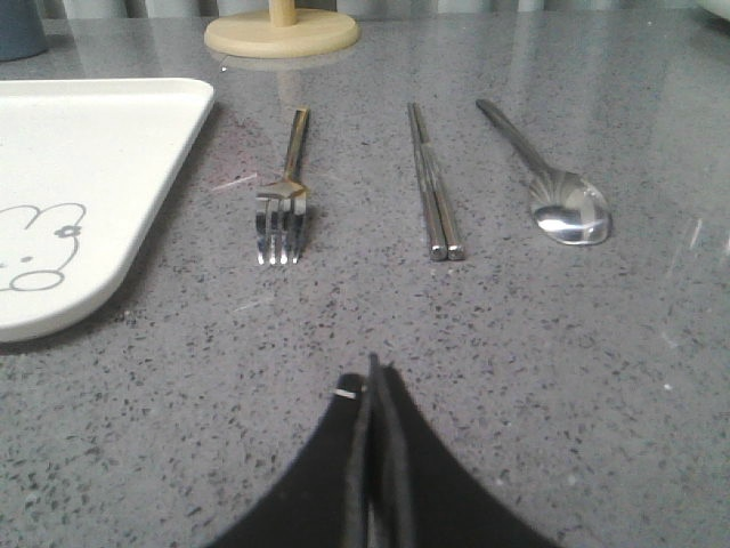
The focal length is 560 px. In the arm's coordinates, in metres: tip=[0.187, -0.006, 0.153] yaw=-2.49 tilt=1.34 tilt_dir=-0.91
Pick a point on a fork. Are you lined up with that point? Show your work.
Fork: pixel (286, 194)
Going straight down, the gripper lands at: (387, 539)
Error right in the picture ~ -0.040 m
Error up in the picture ~ 0.159 m
Picture right, in the arm's axes = (cos(yaw), sin(yaw)) = (cos(-2.49), sin(-2.49)) = (-0.795, -0.606)
Picture up, in the arm's axes = (-sin(yaw), cos(yaw)) = (0.606, -0.795)
Move = error right * picture right + error up * picture up = -0.040 * (-0.795, -0.606) + 0.159 * (0.606, -0.795) = (0.128, -0.102) m
Target = tip + move = (0.187, -0.006) + (0.128, -0.102) = (0.315, -0.108) m
Length of the move = sqrt(0.128**2 + (-0.102)**2) = 0.164 m
Lined up (within 0.02 m)? 0.164 >= 0.02, so no
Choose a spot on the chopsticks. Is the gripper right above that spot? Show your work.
Chopsticks: pixel (434, 188)
Going straight down, the gripper lands at: (387, 539)
Error right in the picture ~ 0.031 m
Error up in the picture ~ 0.178 m
Picture right, in the arm's axes = (cos(yaw), sin(yaw)) = (cos(-2.49), sin(-2.49)) = (-0.795, -0.606)
Picture up, in the arm's axes = (-sin(yaw), cos(yaw)) = (0.606, -0.795)
Move = error right * picture right + error up * picture up = 0.031 * (-0.795, -0.606) + 0.178 * (0.606, -0.795) = (0.083, -0.160) m
Target = tip + move = (0.187, -0.006) + (0.083, -0.160) = (0.270, -0.166) m
Length of the move = sqrt(0.083**2 + (-0.160)**2) = 0.180 m
Lined up (within 0.02 m)? 0.180 >= 0.02, so no
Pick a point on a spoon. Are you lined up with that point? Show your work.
Spoon: pixel (548, 171)
Going straight down, the gripper lands at: (387, 539)
Error right in the picture ~ 0.094 m
Error up in the picture ~ 0.201 m
Picture right, in the arm's axes = (cos(yaw), sin(yaw)) = (cos(-2.49), sin(-2.49)) = (-0.795, -0.606)
Picture up, in the arm's axes = (-sin(yaw), cos(yaw)) = (0.606, -0.795)
Move = error right * picture right + error up * picture up = 0.094 * (-0.795, -0.606) + 0.201 * (0.606, -0.795) = (0.047, -0.217) m
Target = tip + move = (0.187, -0.006) + (0.047, -0.217) = (0.234, -0.223) m
Length of the move = sqrt(0.047**2 + (-0.217)**2) = 0.222 m
Lined up (within 0.02 m)? 0.222 >= 0.02, so no
